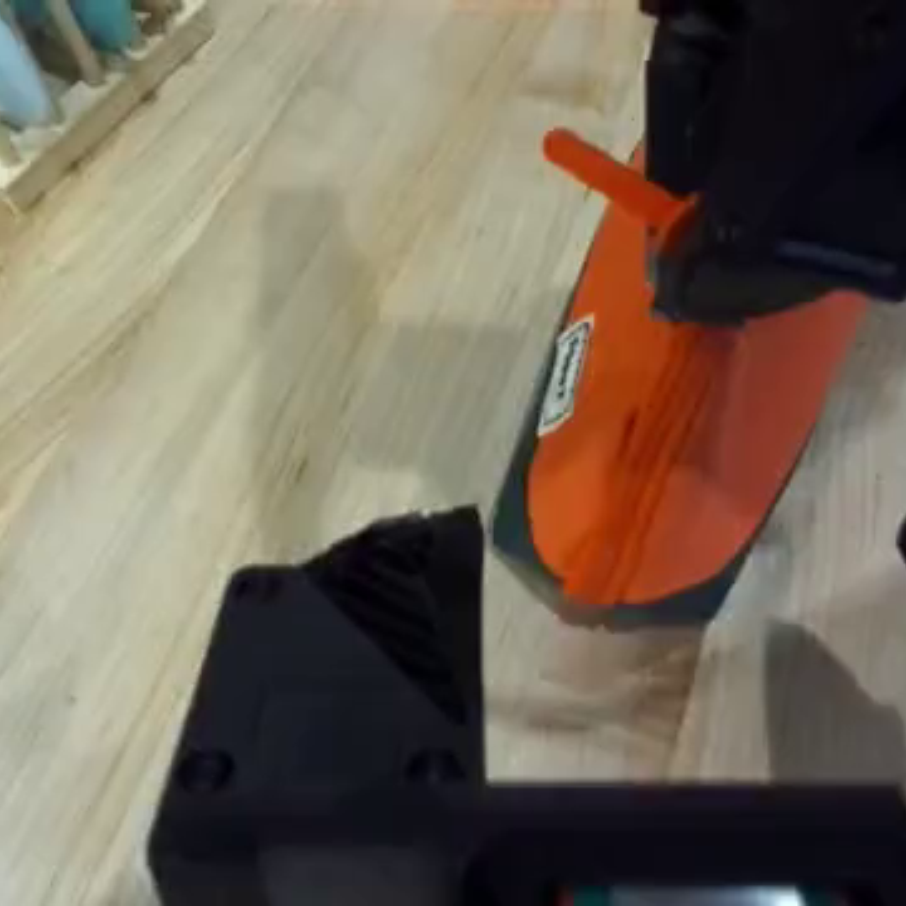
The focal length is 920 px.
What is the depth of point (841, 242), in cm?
14.3
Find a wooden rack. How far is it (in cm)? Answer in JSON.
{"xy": [99, 86], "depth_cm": 37.6}
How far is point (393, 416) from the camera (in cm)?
32.6
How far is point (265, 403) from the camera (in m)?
0.33
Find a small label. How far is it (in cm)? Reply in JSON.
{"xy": [557, 411], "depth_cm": 26.4}
